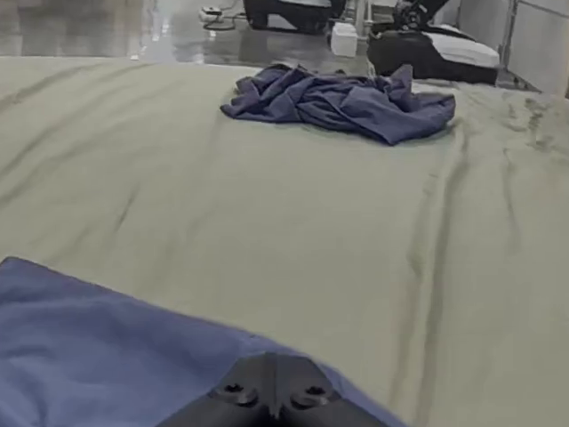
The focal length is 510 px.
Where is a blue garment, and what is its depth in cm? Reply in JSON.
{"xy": [373, 105], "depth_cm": 72.1}
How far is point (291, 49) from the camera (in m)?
3.57
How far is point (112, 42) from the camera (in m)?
3.50
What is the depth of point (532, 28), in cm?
299.5
